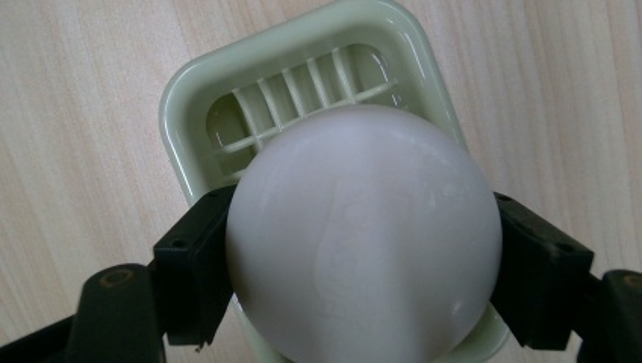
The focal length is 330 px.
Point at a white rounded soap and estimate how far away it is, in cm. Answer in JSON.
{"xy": [364, 229], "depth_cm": 6.5}
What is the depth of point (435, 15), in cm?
12.2
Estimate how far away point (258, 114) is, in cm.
11.6
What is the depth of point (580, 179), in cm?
12.8
